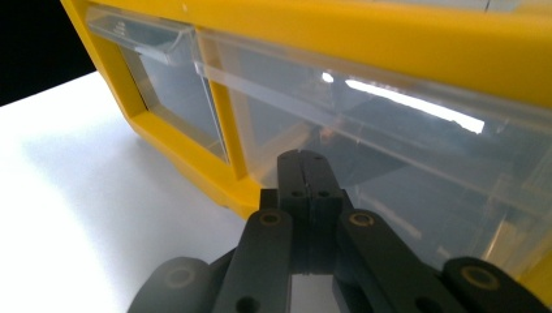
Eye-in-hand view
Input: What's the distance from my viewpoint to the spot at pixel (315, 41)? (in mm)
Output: Around 70 mm.
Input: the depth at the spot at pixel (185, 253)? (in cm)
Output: Around 16 cm.
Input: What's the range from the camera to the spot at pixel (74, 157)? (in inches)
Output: Around 9 in.
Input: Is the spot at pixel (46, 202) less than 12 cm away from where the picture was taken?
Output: No.
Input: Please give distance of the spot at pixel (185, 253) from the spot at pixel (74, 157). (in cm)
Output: Around 15 cm.
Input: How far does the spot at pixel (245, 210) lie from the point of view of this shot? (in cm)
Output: Around 15 cm.
